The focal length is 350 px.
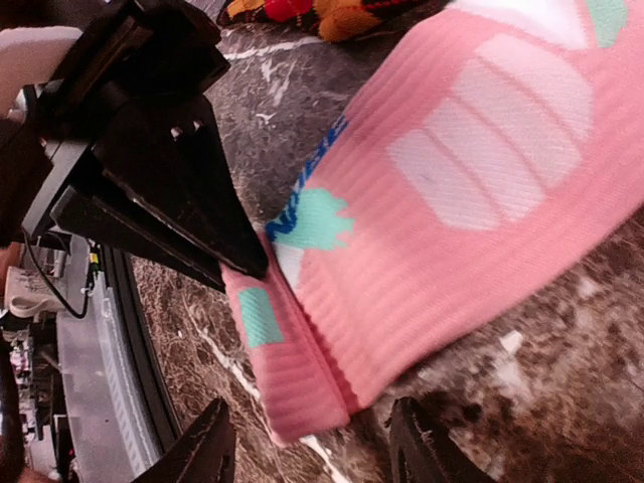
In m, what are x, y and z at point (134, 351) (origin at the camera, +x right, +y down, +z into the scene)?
(-0.151, 0.093, 0.255)

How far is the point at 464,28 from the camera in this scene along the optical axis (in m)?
0.086

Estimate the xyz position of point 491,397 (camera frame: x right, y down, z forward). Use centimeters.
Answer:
(4.9, 4.2, 7.9)

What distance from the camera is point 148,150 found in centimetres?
8.7

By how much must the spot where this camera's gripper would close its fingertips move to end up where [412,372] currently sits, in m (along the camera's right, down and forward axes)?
(0.030, -0.012, 0.003)

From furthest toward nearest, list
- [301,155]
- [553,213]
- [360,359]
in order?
[301,155], [360,359], [553,213]

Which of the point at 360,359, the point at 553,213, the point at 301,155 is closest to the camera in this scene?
the point at 553,213

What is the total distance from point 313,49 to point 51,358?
11.799ft

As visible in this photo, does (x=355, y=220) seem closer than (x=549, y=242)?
No

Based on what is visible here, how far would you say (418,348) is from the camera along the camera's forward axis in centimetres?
8.6

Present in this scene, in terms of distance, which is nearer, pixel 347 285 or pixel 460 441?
pixel 460 441

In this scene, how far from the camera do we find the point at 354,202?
10.8cm

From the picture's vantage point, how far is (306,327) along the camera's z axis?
0.392 feet

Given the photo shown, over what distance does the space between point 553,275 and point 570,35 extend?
65mm

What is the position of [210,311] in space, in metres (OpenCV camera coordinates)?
(-0.055, 0.038, 0.179)

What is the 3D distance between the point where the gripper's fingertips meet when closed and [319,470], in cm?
4.0

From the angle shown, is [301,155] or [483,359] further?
[301,155]

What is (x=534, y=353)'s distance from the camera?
73 millimetres

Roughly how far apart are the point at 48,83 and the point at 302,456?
15.7 cm

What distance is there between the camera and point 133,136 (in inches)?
3.29

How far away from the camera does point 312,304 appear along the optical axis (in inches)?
4.72

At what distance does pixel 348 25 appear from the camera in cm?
12.7

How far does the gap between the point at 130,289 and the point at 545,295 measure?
0.310 metres

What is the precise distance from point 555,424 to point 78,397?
59.6 centimetres

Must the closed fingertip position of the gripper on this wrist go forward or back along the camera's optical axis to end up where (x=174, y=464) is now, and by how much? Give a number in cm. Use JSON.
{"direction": "back", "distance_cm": 3.4}

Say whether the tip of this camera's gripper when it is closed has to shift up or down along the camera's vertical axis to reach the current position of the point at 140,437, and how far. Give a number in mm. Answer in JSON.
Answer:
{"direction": "down", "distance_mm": 105}
